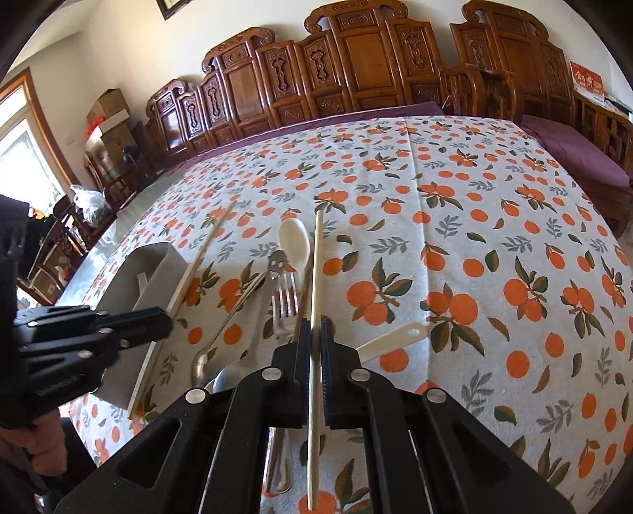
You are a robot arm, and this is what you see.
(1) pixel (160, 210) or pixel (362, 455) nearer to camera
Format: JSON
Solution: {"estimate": "pixel (362, 455)"}
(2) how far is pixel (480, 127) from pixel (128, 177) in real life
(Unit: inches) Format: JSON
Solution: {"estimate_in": 82.5}
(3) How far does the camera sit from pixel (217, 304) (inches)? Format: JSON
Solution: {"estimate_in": 9.6}
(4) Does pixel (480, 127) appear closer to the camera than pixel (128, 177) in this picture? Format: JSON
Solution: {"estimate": true}
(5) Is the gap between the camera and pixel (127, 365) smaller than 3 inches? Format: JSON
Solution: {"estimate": false}
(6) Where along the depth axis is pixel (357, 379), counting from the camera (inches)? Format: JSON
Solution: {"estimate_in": 3.0}
